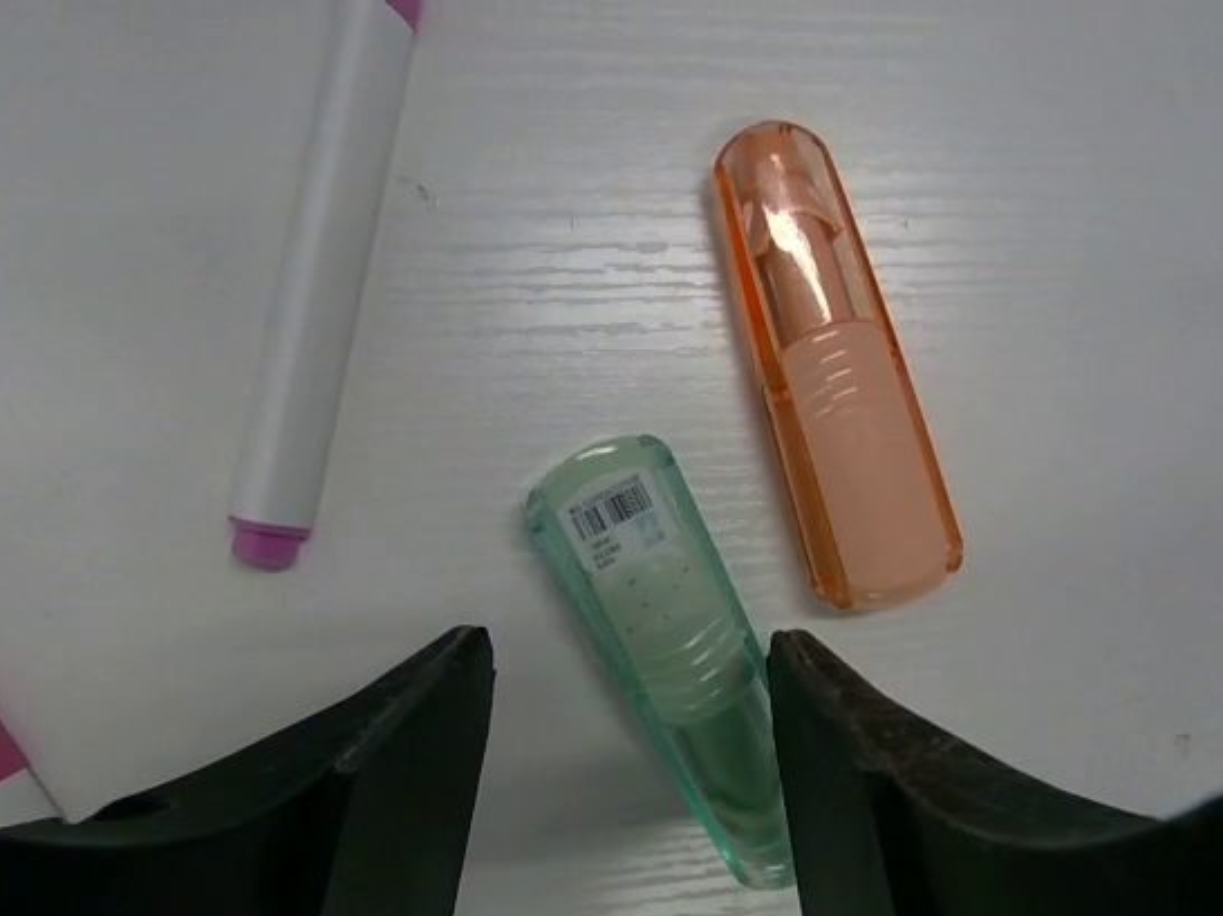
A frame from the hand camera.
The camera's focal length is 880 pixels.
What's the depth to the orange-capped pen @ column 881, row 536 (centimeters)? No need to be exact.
15 centimeters
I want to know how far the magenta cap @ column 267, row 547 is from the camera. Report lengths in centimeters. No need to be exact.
14 centimeters
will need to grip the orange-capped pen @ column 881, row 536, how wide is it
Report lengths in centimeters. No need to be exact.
2 centimeters
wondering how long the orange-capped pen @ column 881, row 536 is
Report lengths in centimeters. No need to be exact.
8 centimeters
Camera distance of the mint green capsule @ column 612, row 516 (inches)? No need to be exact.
6 inches
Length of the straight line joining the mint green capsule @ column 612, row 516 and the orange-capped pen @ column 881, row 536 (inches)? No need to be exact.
2 inches
